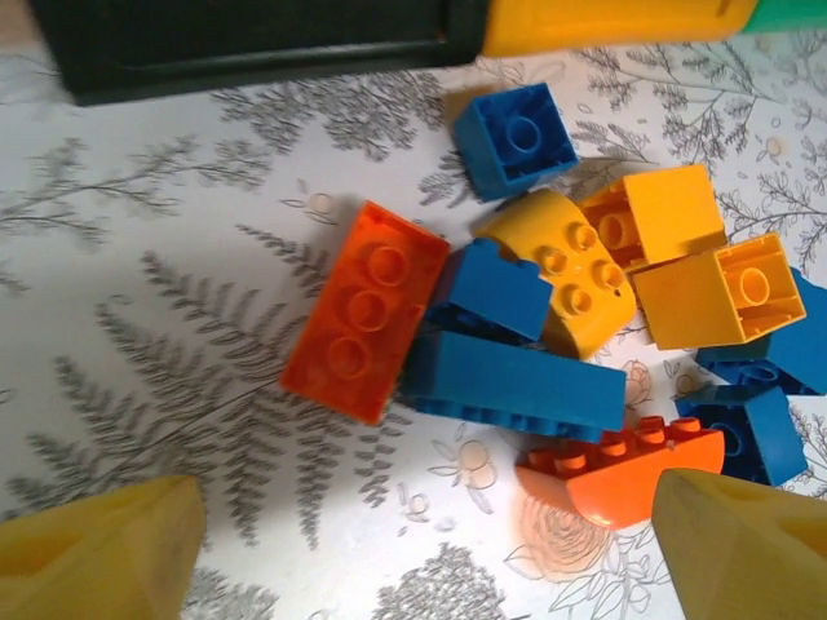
How far should the end effector advance along its axis to be level with the red-orange brick at (x=365, y=311)? -> Approx. 72 millimetres
is it lined up with the red-orange brick at (x=365, y=311) within 40 millimetres or not
Reply YES or NO. -> YES
Right or left: which way to slide the gripper toward the long blue brick at (x=517, y=382)? -> Right
how far ahead along the gripper direction is the long blue brick at (x=517, y=382) -> Approx. 54 millimetres
